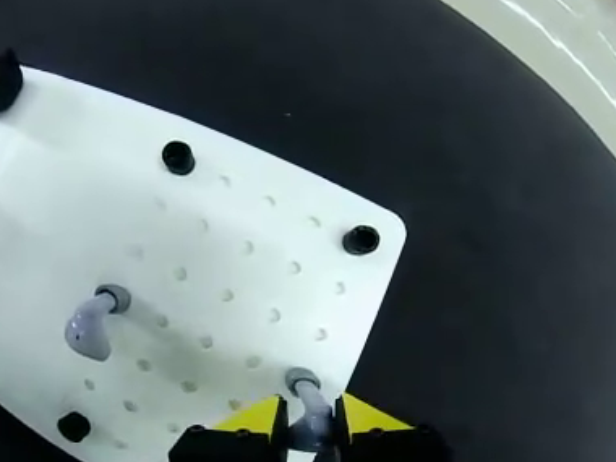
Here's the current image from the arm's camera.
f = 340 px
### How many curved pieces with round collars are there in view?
Two

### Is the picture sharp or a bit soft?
It is a bit soft, with fine details slightly blurred.

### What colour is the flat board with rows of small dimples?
White

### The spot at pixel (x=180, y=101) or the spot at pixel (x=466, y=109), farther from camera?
spot at pixel (x=466, y=109)

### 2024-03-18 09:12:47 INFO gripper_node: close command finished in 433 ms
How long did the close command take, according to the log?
433 ms

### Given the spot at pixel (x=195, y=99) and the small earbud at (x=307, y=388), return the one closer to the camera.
small earbud at (x=307, y=388)

